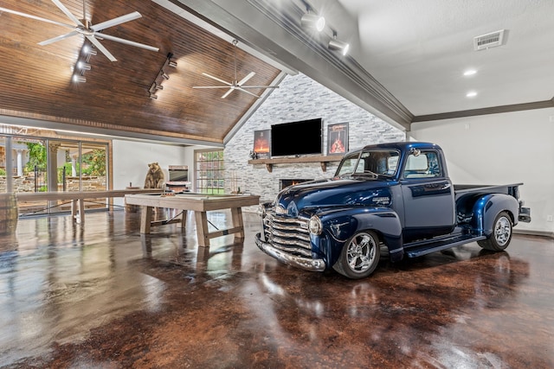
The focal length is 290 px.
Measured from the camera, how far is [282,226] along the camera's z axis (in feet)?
10.8

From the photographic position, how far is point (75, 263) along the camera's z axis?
3.79 metres

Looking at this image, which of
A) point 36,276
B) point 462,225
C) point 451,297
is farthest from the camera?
point 462,225

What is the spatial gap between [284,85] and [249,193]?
359 centimetres

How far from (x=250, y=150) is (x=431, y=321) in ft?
26.5

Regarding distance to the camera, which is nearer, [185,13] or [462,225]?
[462,225]

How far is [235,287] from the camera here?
2982 millimetres

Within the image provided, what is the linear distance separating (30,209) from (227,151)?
612cm

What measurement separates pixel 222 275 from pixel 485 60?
4014mm

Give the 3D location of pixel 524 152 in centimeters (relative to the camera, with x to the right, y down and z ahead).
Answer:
(486, -63, 572)

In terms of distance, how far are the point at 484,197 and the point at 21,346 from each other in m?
5.23

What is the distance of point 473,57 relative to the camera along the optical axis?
3389 millimetres

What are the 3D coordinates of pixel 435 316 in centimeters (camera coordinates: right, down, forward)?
(128, 107, 234)

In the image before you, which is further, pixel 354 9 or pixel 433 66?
pixel 433 66

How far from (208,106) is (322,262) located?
279 inches

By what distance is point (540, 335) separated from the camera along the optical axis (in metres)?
2.06

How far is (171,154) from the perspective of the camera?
11.9 metres

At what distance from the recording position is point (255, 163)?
9.34 m

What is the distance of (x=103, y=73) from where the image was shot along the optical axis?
20.4 ft

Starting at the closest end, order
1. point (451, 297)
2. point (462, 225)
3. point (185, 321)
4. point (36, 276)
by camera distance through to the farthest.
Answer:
1. point (185, 321)
2. point (451, 297)
3. point (36, 276)
4. point (462, 225)

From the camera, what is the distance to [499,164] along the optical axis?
5.98 meters

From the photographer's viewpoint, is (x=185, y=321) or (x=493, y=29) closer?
(x=185, y=321)

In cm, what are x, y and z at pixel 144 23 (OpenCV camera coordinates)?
(-247, -301, 544)
